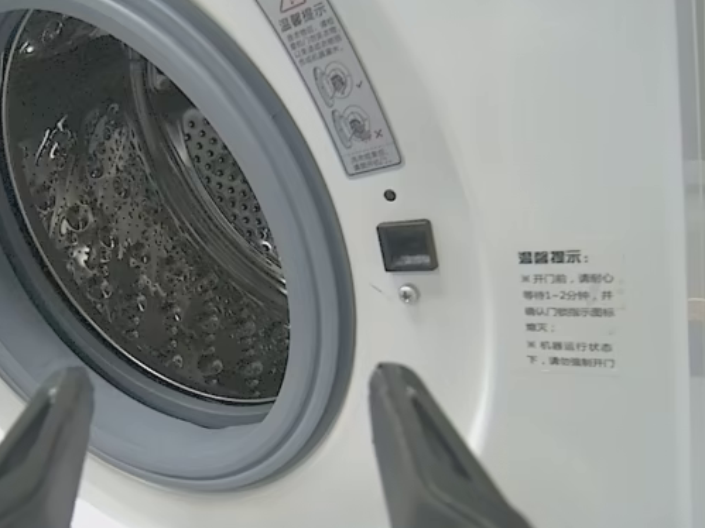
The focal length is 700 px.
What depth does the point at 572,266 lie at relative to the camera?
256 mm

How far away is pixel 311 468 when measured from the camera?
0.400 meters

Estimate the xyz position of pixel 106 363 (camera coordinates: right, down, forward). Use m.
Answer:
(-0.194, 0.079, 0.525)

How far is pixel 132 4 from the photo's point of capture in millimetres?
296

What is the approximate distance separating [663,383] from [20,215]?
0.454 m

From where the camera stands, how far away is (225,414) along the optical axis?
488 mm

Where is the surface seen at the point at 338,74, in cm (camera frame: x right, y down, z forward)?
(-0.7, -7.4, 27.6)

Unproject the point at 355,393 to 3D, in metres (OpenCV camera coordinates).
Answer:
(0.000, 0.065, 0.352)

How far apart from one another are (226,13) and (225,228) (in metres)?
0.506

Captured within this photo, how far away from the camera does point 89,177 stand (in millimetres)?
658

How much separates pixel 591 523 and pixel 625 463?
3.6cm

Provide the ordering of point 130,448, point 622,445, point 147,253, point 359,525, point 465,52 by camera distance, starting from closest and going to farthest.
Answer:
point 465,52
point 622,445
point 359,525
point 130,448
point 147,253

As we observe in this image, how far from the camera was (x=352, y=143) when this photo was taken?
289 mm

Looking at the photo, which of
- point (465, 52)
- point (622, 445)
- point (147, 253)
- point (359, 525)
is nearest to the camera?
point (465, 52)

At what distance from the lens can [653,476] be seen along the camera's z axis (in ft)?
0.919

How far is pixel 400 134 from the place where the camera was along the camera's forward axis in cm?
27.7

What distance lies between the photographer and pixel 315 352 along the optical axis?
1.131 ft

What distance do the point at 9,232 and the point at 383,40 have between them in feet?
1.220

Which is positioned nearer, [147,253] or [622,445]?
[622,445]

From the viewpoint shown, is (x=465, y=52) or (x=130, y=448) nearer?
(x=465, y=52)

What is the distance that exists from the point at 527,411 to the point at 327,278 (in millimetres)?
101

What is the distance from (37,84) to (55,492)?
0.508 m

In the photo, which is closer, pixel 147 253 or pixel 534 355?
pixel 534 355
